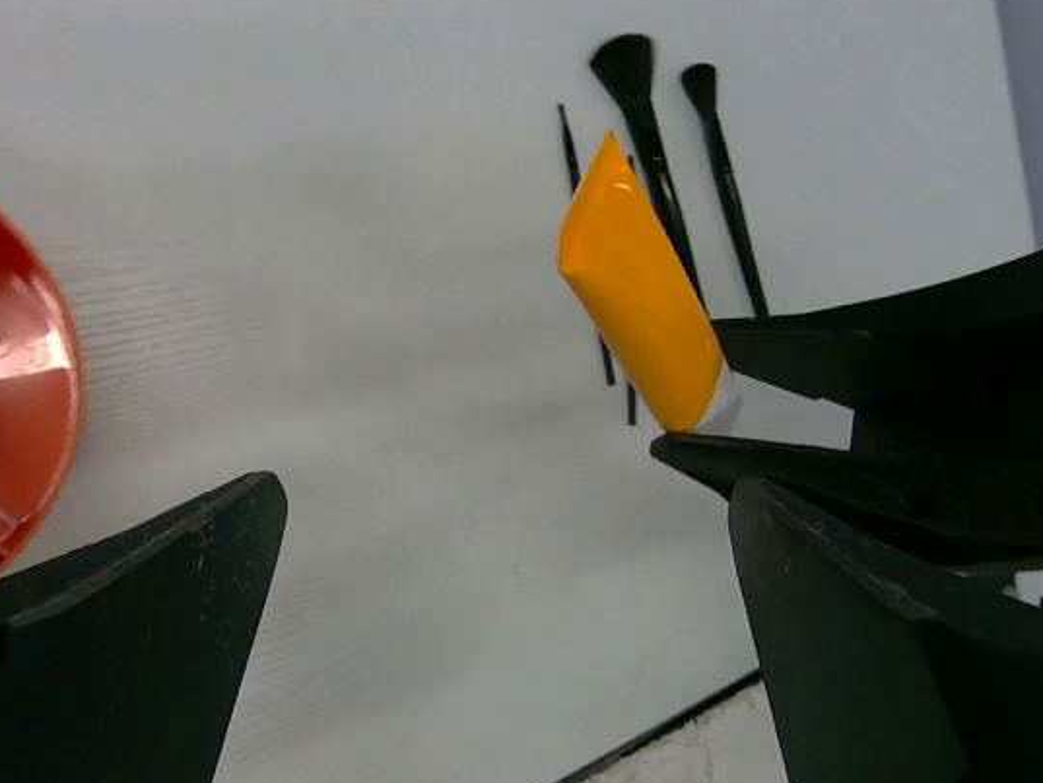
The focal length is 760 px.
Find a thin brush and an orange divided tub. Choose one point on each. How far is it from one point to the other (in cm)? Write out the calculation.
Thin brush: at (700, 80), depth ≈ 47.4 cm
Orange divided tub: at (0, 350), depth ≈ 26.5 cm
Gap across the image ≈ 34.5 cm
Depth gap = 47.4 − 26.5 = 20.9 cm
Distance = √(gap across the image² + depth gap²) = √(34.5² + 20.9²) = 40.3 cm
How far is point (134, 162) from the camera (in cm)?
31.6
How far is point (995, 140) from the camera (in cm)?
66.3
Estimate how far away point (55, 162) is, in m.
0.301
